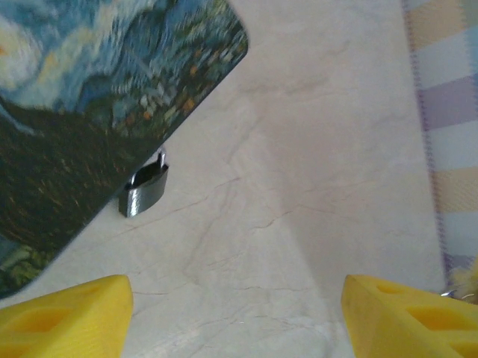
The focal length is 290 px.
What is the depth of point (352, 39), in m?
0.417
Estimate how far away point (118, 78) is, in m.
0.118
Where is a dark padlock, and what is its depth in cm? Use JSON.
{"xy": [143, 190], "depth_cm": 17.1}
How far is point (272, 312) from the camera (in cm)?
25.8
